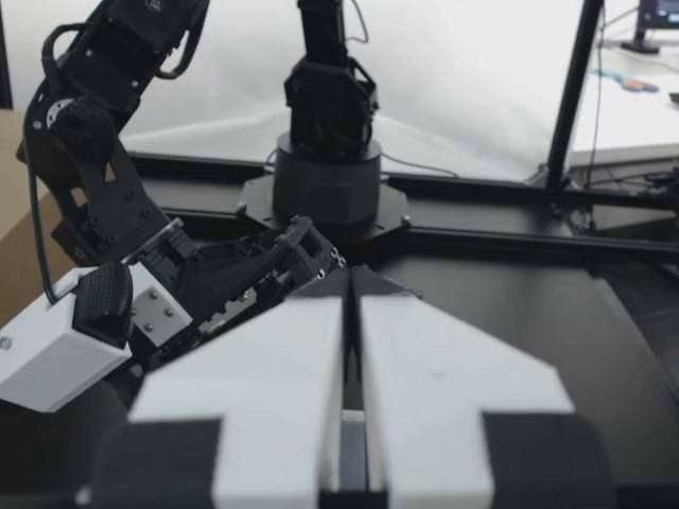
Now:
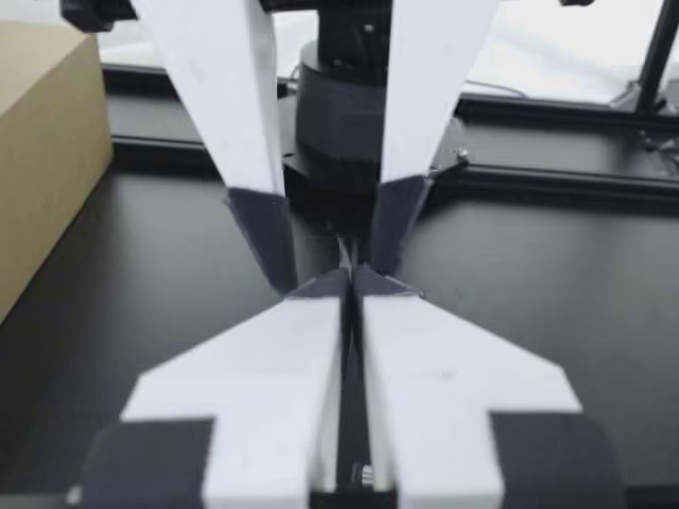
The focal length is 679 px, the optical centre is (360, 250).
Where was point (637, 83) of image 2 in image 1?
[546, 165]
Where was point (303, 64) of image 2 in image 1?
[279, 148]
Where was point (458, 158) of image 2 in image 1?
[402, 221]
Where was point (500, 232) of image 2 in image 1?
[436, 277]
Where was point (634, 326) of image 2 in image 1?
[537, 340]
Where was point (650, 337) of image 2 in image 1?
[549, 348]
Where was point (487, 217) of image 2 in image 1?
[426, 266]
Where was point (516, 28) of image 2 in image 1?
[450, 123]
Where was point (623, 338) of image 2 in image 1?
[528, 349]
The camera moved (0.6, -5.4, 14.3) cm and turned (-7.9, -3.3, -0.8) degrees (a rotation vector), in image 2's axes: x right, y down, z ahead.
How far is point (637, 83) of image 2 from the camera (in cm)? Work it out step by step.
Match in image 1: (546, 165)
Lens distortion: small
Without the rotation = (546, 165) rotated by (7.9, 3.3, 0.8) degrees = (597, 68)
Disparity in x = 597 − 637 = -40 px
Pixels from centre = 597 − 360 = 237 px
Depth = (focal length × move right − pixels from centre × move ahead) / disparity = (679 × 0.6 − 237 × 14.3) / (-40) = (407.4 − 3389.1) / (-40) = -2981.7 / (-40) = 74.5 cm
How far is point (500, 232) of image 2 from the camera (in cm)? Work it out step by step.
Match in image 1: (436, 277)
Lens distortion: small
Without the rotation = (436, 277) rotated by (7.9, 3.3, 0.8) degrees = (477, 184)
Disparity in y = 184 − 232 = -48 px
Pixels from centre = 184 − 250 = -66 px
Depth = (focal length × move down − pixels from centre × move ahead) / disparity = (679 × (-5.4) − (-66) × 14.3) / (-48) = (-3666.6 − (-943.8)) / (-48) = -2722.8 / (-48) = 56.7 cm
